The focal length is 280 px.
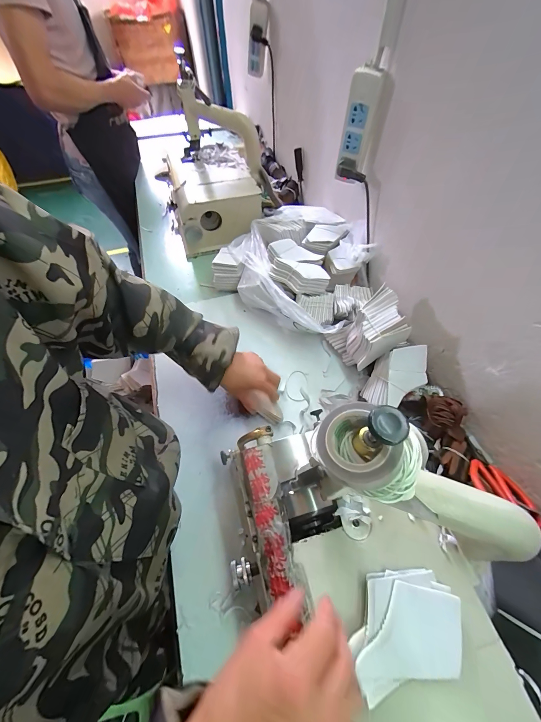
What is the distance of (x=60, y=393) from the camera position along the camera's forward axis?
0.918ft

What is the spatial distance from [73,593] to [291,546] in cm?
20.7

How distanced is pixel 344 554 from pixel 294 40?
1054 mm

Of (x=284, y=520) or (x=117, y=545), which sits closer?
(x=117, y=545)

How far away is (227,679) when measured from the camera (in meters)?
0.198

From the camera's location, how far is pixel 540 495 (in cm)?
40.7

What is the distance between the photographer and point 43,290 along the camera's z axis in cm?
26.9

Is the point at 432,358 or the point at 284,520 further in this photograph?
the point at 432,358

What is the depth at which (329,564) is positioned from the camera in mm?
312

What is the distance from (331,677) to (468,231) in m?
0.672

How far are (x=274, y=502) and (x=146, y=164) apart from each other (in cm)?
137.3

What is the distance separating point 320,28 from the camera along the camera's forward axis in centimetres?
54.7

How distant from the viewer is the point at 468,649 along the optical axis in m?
0.274

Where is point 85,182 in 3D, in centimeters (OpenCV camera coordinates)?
(-65.7, -63.4, 98.1)

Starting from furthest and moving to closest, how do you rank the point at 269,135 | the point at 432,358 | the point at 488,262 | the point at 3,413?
the point at 269,135
the point at 488,262
the point at 432,358
the point at 3,413

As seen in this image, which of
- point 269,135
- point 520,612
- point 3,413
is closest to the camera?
point 3,413

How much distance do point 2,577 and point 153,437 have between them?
25.3 centimetres

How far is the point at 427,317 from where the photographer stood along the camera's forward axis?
0.509 metres

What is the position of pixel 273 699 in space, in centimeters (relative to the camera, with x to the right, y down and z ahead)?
(0.2, 22.1, 18.0)

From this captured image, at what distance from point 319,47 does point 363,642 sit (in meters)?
0.990

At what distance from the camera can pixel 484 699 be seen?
0.840 feet

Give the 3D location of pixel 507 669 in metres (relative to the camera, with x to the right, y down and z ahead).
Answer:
(0.229, 0.298, 0.267)

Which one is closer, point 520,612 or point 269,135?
point 520,612
